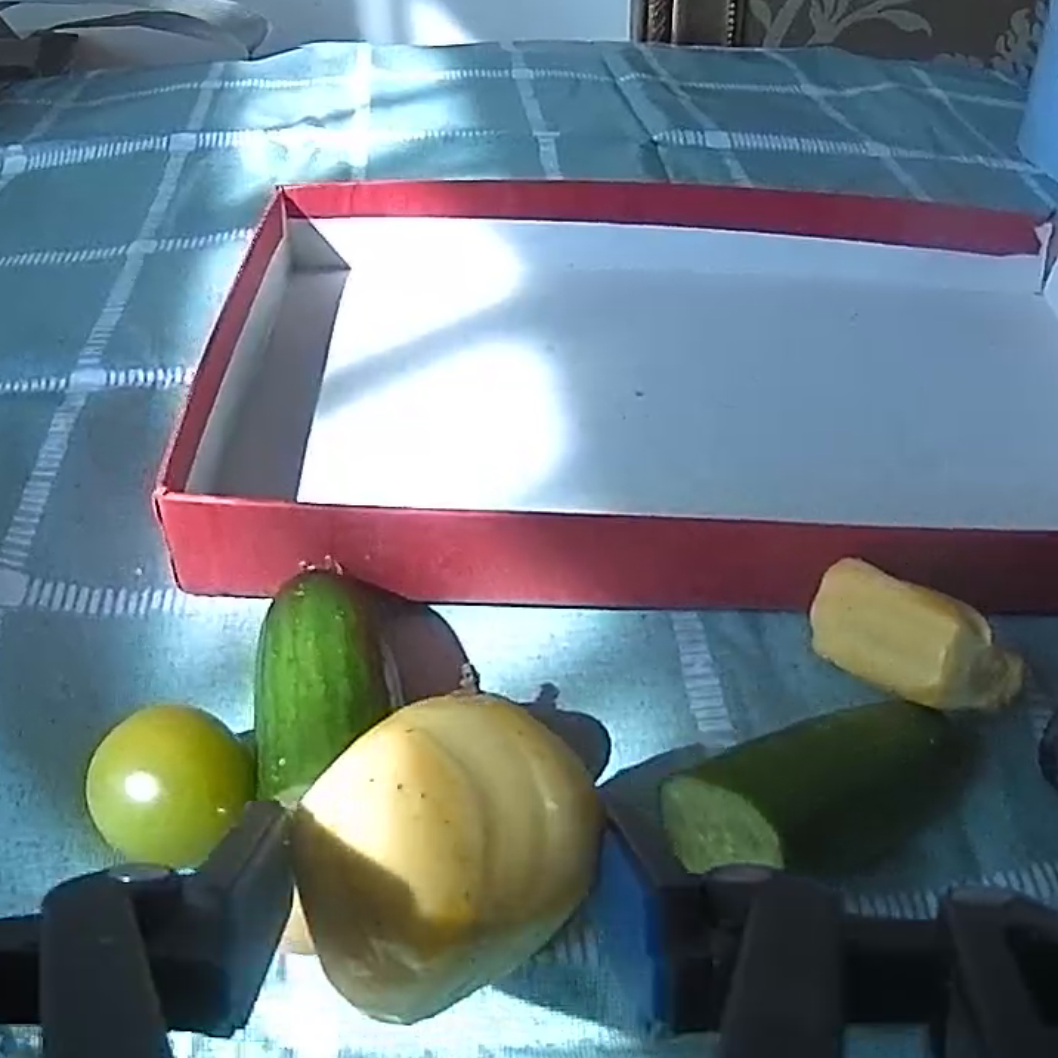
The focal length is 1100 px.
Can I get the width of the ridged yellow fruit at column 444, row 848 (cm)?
Looks like 4.2 centimetres.
